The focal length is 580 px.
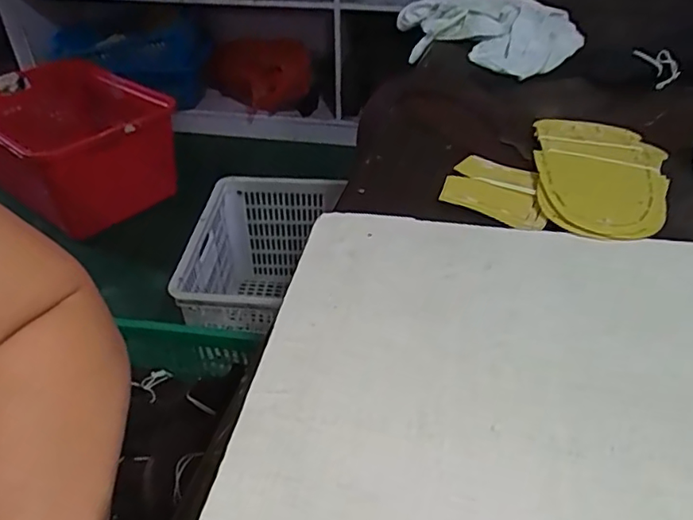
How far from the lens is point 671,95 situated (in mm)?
700

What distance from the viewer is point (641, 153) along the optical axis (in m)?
0.516

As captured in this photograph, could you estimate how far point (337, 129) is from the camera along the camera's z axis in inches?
84.45

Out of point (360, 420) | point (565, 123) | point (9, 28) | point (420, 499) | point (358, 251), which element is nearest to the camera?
point (420, 499)

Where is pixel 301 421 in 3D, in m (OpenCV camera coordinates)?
(-0.023, 0.082, 0.293)

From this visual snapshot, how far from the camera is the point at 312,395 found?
307 mm

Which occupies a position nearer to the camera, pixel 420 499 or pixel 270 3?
pixel 420 499

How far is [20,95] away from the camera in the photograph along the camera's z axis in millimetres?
2092

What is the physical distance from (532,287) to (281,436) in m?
0.191

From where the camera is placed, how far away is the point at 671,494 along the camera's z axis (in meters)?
0.265

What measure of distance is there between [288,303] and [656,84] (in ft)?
1.869

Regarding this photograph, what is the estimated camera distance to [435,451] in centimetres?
28.3

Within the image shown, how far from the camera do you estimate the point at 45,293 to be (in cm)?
26.0

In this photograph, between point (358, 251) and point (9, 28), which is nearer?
point (358, 251)

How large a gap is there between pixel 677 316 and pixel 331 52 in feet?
6.452

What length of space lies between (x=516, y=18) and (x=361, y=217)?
1.749 ft

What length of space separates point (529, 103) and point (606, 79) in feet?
0.441

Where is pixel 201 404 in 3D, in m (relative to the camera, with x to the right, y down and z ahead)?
(-0.252, 0.251, 1.006)

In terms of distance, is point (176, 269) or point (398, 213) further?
point (176, 269)

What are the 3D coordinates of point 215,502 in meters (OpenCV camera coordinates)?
(-0.058, 0.108, 0.258)

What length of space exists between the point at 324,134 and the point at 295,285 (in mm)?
1875

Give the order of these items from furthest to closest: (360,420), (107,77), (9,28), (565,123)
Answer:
(9,28) → (107,77) → (565,123) → (360,420)

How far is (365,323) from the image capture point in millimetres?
351
